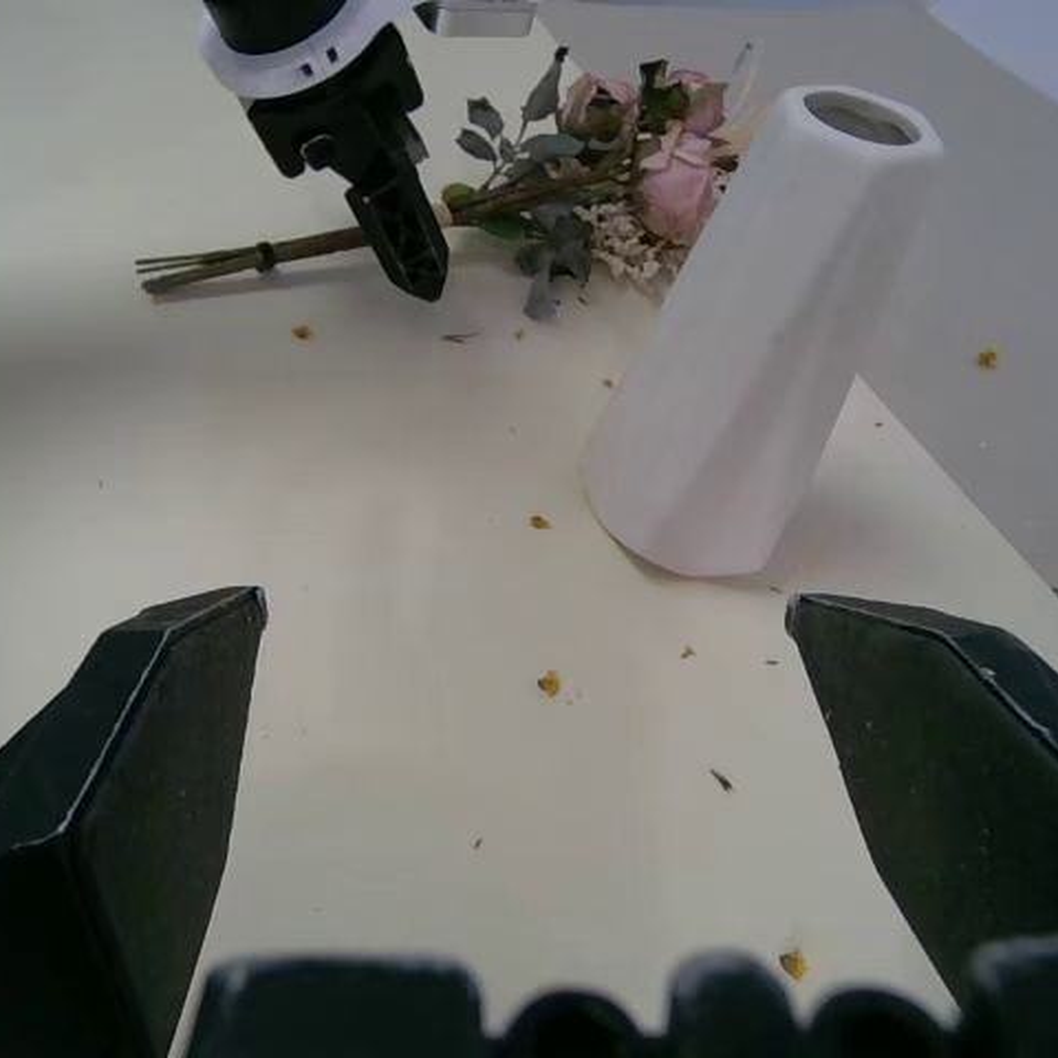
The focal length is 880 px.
Please estimate the real-world length of the cone vase located at x=754, y=353, taking its longest visible dimension. 152 millimeters.
30 millimeters wide hole, the cone vase located at x=754, y=353 pass or not
Write 1 for yes and 0 for no. 0
Of the two, the roses located at x=620, y=159 and the cone vase located at x=754, y=353, which is closest to the camera? The cone vase.
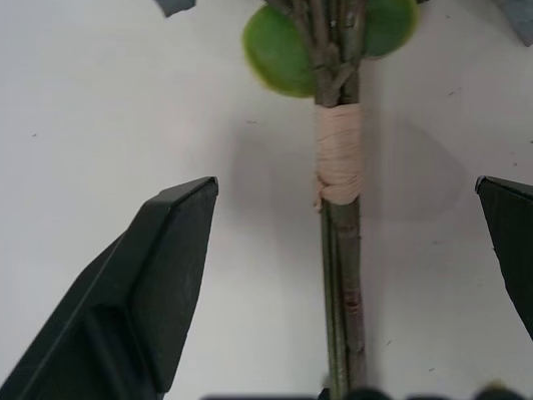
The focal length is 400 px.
Please estimate the real-world length of the tan binding located at x=339, y=150, taking its longest visible dimension. 27 millimeters.
